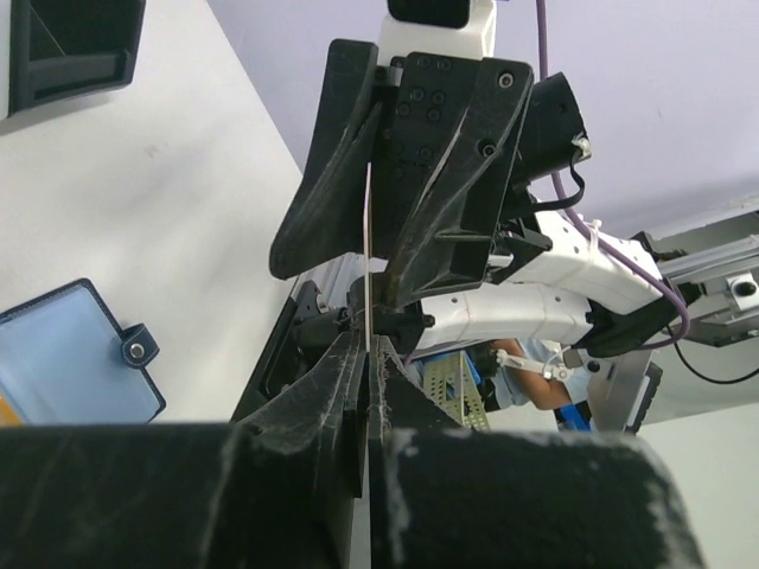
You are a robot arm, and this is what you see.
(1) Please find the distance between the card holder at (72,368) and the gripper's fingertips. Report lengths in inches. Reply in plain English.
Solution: Around 8.5 in to the card holder.
